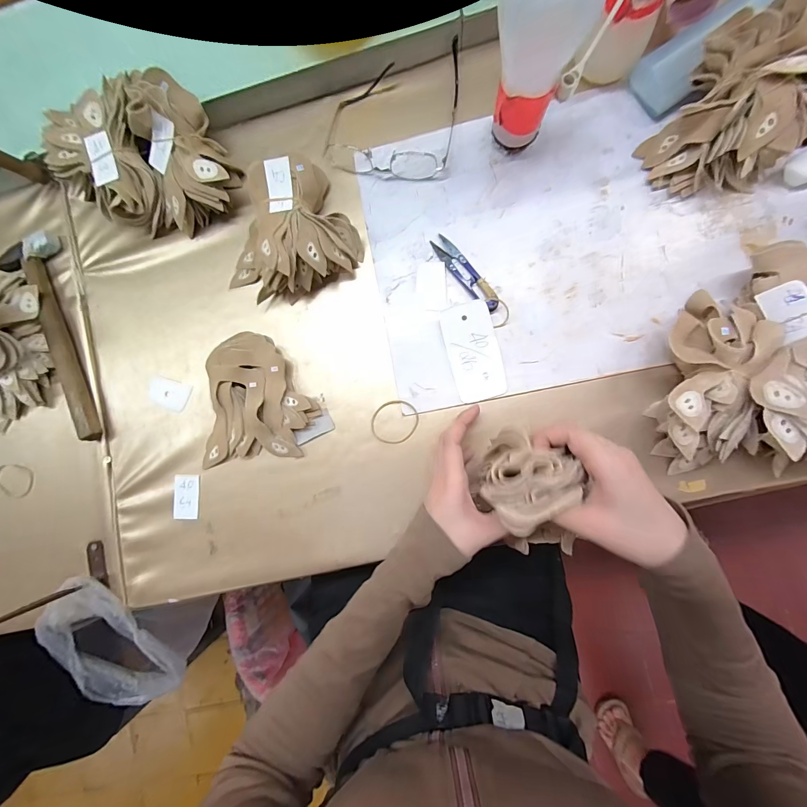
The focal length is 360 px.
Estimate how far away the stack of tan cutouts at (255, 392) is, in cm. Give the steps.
Edge pixels: (250, 332), (250, 456)
Real span ≈ 13.8 cm
Span in pixels = 456 - 332 = 124 px
Depth = focal length * real span / span in pixels = 360 * 13.8 / 124 = 40.1 cm
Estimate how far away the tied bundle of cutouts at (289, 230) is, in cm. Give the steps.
Edge pixels: (294, 156), (294, 300)
Real span ≈ 15.6 cm
Span in pixels = 300 - 156 = 144 px
Depth = focal length * real span / span in pixels = 360 * 15.6 / 144 = 39.0 cm
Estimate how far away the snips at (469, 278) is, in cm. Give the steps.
Edge pixels: (430, 240), (493, 313)
Real span ≈ 10.5 cm
Span in pixels = sqrt((493 - 430)^2 + (313 - 240)^2) = 96 px
Depth = focal length * real span / span in pixels = 360 * 10.5 / 96 = 39.4 cm
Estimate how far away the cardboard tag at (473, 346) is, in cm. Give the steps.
Edge pixels: (461, 304), (487, 400)
Real span ≈ 10.6 cm
Span in pixels = sqrt((487 - 461)^2 + (400 - 304)^2) = 99 px
Depth = focal length * real span / span in pixels = 360 * 10.6 / 99 = 38.5 cm
